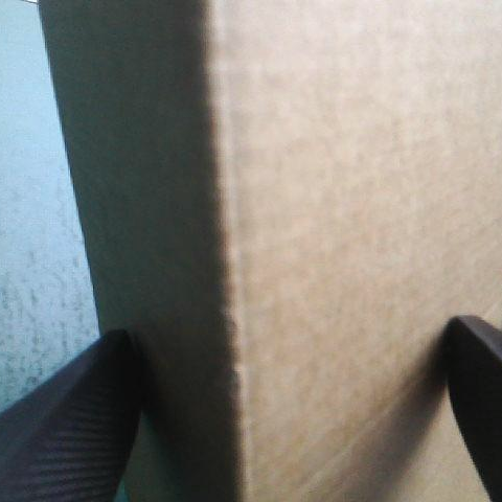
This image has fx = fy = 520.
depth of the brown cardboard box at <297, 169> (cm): 7.2
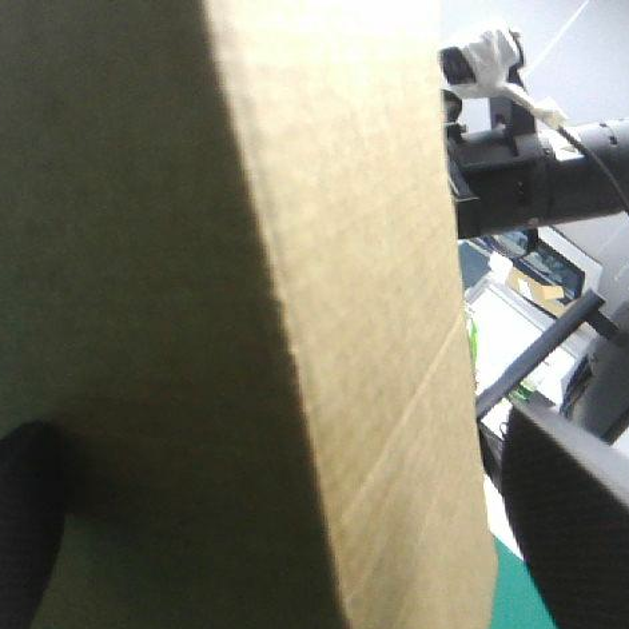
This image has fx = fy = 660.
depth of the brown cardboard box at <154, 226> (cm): 9.3
